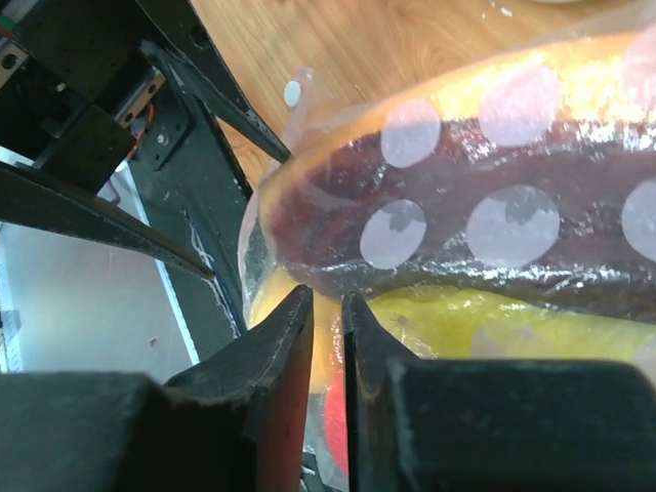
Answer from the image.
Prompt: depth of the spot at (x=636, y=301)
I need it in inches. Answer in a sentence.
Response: The depth is 4.5 inches.

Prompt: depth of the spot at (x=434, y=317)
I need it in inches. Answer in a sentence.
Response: The depth is 6.0 inches.

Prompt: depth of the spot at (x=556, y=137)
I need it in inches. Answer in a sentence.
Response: The depth is 5.1 inches.

